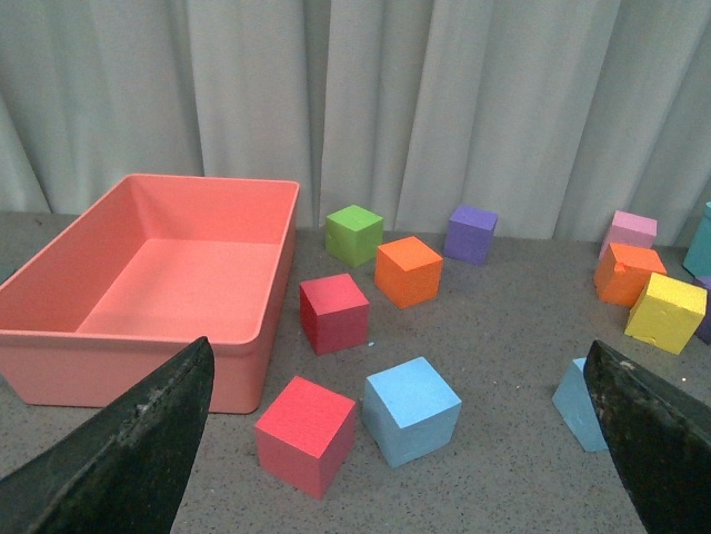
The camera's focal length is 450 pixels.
The estimated depth of pixel (x=636, y=53) from the camera is 59 centimeters.
The estimated depth of pixel (x=180, y=345) from the camera is 35 centimeters.
The estimated depth of pixel (x=498, y=204) from the camera is 70 centimeters.
The estimated depth of pixel (x=604, y=334) from the camera is 54 centimeters.
The estimated depth of pixel (x=701, y=382) from the camera is 49 centimeters.
